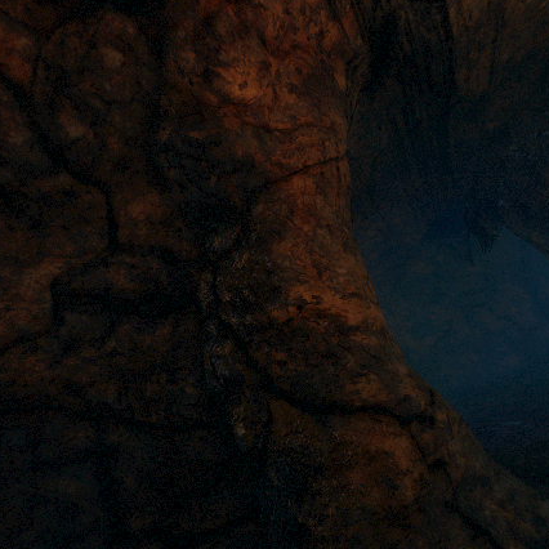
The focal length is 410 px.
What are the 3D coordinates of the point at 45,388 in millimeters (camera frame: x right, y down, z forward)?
(-1995, 1024, 3835)

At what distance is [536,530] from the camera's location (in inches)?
114

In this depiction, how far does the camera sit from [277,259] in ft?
11.0

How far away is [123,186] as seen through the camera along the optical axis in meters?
4.11

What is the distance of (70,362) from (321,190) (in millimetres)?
2733

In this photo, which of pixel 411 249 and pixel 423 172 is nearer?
pixel 423 172

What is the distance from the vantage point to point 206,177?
389 centimetres

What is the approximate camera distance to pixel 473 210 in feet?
28.3

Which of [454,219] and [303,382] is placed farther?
[454,219]

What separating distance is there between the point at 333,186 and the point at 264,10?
151 centimetres

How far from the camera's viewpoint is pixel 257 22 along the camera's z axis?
11.7 feet

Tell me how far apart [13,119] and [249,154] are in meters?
1.76

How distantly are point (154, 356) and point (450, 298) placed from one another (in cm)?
1090

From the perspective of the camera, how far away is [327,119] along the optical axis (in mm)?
3820

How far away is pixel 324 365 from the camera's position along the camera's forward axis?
10.8 ft

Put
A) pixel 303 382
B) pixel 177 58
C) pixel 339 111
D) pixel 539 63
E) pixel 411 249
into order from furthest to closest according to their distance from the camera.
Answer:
pixel 411 249 → pixel 539 63 → pixel 339 111 → pixel 177 58 → pixel 303 382

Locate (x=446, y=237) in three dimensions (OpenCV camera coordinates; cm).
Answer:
(545, -114, 1252)

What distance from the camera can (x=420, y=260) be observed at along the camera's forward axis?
12.0 m

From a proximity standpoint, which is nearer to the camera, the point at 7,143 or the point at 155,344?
the point at 7,143

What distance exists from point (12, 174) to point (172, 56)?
1604 mm

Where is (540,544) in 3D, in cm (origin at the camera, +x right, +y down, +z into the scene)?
(203, 206, 281)

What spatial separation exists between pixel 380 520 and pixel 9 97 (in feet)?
13.5

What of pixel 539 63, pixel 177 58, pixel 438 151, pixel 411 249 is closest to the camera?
pixel 177 58
